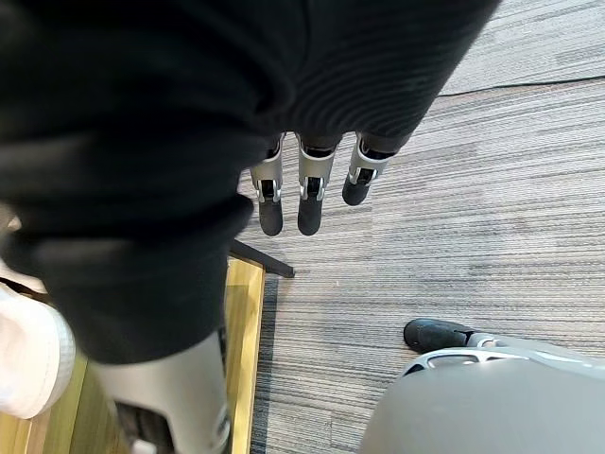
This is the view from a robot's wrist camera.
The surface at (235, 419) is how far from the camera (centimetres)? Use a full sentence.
Relative to the camera, the surface at (235, 419) sits at a depth of 51.8 centimetres.
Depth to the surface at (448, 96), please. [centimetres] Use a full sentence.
The distance between the lens and the surface at (448, 96) is 60.2 centimetres.
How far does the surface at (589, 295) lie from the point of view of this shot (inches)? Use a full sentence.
The surface at (589, 295) lies at roughly 16.6 inches from the camera.
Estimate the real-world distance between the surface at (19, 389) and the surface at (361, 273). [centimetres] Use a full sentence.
The surface at (361, 273) lies at a distance from the surface at (19, 389) of about 50.9 centimetres.
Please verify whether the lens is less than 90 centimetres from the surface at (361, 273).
Yes
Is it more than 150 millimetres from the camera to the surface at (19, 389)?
Yes
